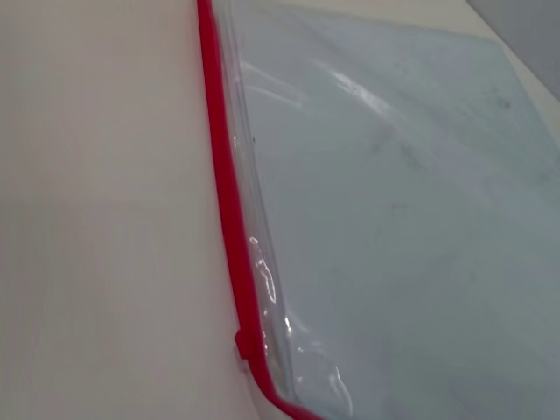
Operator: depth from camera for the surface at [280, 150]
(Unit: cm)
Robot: Around 27.4 cm.
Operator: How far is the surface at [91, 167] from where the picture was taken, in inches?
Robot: Around 8.6 in.
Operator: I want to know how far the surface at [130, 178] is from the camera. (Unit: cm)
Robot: Around 22.3 cm.
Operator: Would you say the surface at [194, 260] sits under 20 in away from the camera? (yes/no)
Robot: Yes.
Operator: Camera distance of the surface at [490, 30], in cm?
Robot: Around 41.1 cm.
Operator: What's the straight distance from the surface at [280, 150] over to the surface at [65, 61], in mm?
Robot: Around 108 mm.
